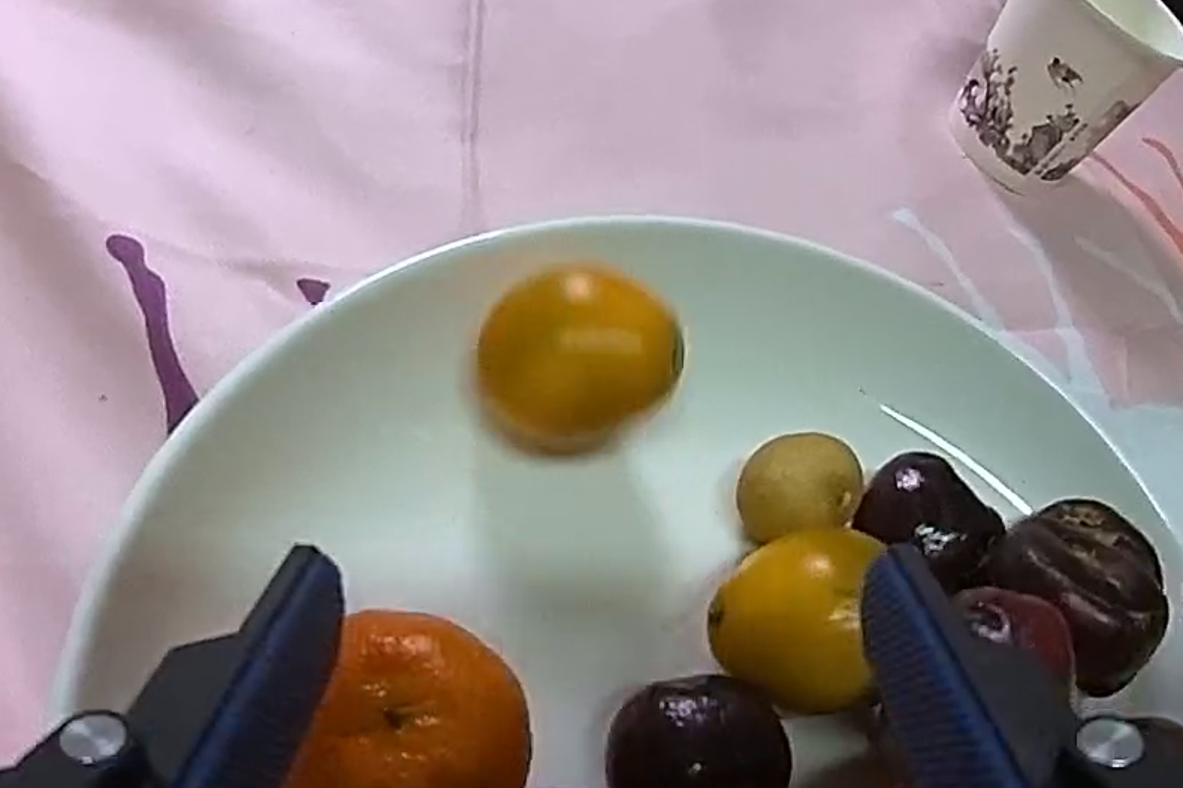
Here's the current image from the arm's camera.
> Where in 3D space is the paper cup, relative to the camera? Use the camera axes x right, y down, z forward and give the answer in cm.
16.1, -8.2, 27.8
